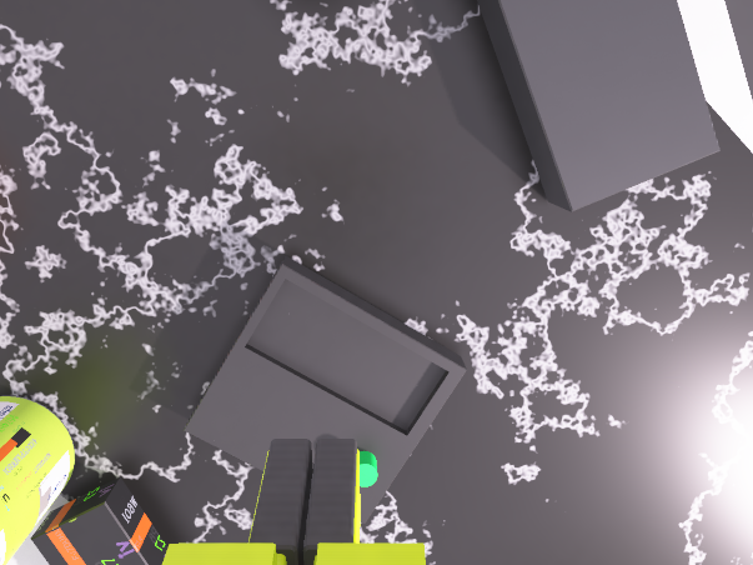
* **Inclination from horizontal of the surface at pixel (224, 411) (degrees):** 0
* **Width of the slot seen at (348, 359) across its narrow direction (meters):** 0.041
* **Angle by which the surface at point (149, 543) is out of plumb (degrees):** 0
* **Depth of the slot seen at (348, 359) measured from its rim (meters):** 0.006
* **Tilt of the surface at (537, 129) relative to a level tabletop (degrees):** 89
